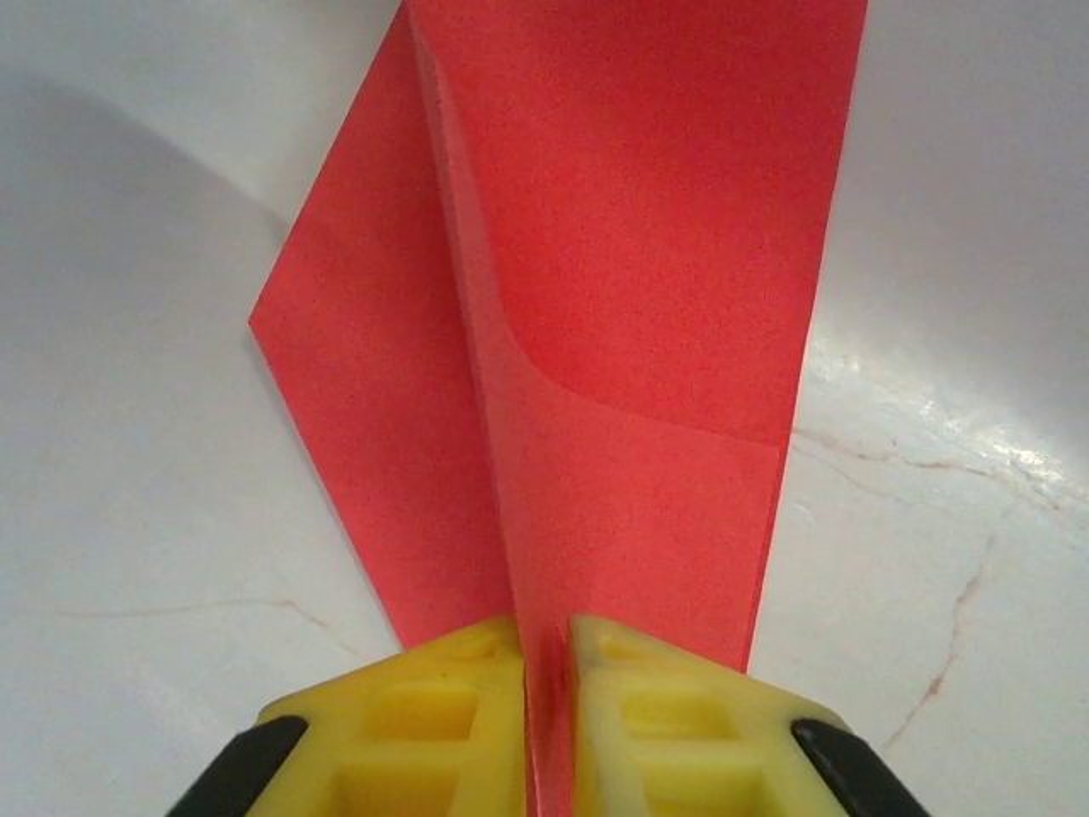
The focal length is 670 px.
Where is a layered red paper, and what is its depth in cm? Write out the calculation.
Pixel: (531, 322)
Endpoints: (252, 326), (790, 422)
Size in pixels = √((790 − 252)² + (422 − 326)²) = 546 px
Real size ≈ 10.1 cm
Depth = focal length × real size / size in pixels = 670 × 10.1 / 546 = 12.4 cm
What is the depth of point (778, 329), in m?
0.12
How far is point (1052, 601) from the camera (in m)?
0.10
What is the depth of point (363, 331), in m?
0.13
